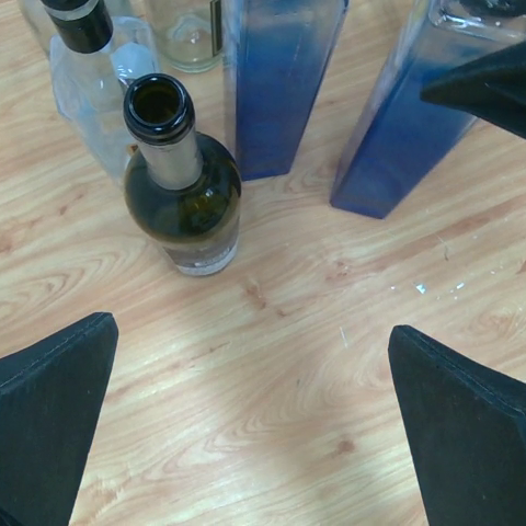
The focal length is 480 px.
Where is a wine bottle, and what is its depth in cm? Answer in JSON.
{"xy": [181, 172], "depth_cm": 23.6}
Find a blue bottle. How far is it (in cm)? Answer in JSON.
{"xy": [281, 32], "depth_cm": 25.4}
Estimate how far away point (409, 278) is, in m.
0.480
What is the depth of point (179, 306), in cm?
46.6
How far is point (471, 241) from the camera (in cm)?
48.9
